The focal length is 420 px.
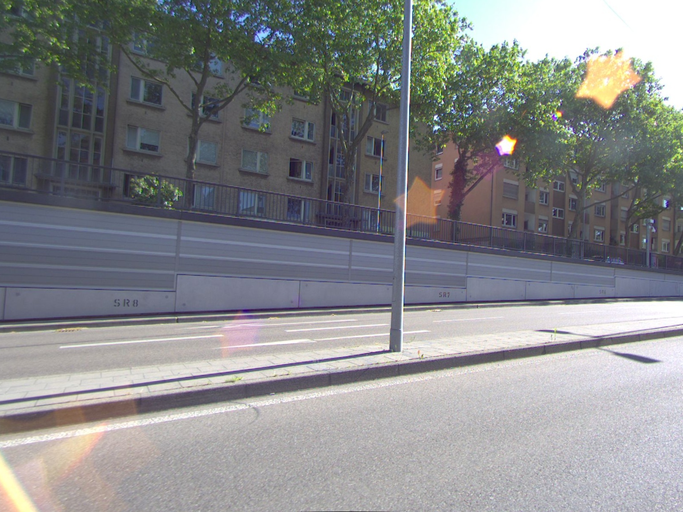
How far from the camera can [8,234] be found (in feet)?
35.4

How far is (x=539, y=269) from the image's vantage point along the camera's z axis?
69.4 ft

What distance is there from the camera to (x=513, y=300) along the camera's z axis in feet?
62.8

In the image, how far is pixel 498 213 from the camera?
39529mm

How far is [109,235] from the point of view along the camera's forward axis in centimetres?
1190

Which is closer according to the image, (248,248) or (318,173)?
(248,248)

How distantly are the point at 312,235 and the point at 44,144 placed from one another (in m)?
17.2

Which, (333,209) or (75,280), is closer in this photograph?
(75,280)

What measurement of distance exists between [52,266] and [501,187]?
3740cm

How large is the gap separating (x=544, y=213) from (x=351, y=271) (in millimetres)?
34245

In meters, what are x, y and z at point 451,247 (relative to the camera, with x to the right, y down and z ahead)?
(4.81, -0.37, 18.24)

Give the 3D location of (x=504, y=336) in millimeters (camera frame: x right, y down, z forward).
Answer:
(2871, 1362, 7330)

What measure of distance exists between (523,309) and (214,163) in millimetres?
20221

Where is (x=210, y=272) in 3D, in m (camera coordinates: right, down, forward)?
(-4.08, 0.48, 13.23)

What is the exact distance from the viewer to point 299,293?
14611 mm

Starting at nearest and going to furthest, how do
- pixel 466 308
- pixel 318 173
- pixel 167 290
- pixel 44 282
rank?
pixel 44 282, pixel 167 290, pixel 466 308, pixel 318 173

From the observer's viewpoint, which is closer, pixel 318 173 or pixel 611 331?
pixel 611 331

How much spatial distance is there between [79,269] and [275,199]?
59.2 feet

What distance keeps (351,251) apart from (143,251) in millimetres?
7051

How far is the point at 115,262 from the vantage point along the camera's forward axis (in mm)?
11952

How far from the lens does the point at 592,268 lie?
77.2ft

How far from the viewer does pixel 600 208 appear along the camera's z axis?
47944 mm

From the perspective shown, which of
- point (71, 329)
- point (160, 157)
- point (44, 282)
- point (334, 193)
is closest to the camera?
point (71, 329)
